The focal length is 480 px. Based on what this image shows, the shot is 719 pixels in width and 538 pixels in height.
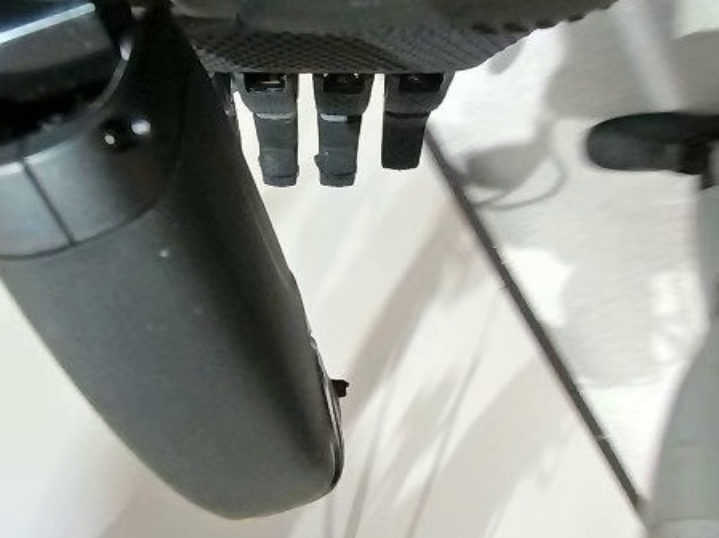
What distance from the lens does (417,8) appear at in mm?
67

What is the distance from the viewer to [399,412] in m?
0.56

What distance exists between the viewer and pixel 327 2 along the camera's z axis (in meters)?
0.07

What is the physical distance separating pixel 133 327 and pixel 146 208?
1.8 centimetres

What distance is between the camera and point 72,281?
6.0 cm

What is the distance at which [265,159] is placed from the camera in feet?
0.59

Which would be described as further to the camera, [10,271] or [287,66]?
[287,66]

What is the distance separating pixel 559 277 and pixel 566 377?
0.17 m

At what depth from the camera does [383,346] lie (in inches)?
22.36

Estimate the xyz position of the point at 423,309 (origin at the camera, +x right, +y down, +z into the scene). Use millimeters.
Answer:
(80, 53, 635)

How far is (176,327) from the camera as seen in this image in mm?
64

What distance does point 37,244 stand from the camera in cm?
5.7

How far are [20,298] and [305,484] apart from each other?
7.0 centimetres

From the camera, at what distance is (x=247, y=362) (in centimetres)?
7.5

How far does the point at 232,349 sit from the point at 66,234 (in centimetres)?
2.9

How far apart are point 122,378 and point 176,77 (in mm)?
45

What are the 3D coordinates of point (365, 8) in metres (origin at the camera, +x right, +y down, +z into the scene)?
(0.001, -0.035, 0.066)

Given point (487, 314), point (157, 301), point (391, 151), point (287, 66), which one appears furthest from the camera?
point (487, 314)

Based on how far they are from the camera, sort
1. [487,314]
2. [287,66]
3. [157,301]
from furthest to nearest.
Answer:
[487,314] > [287,66] > [157,301]

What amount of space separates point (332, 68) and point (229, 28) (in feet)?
0.08

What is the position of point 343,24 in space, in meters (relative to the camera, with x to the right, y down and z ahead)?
(-0.003, -0.036, 0.071)

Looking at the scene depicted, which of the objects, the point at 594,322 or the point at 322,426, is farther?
the point at 594,322

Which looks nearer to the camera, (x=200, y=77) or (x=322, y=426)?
(x=200, y=77)
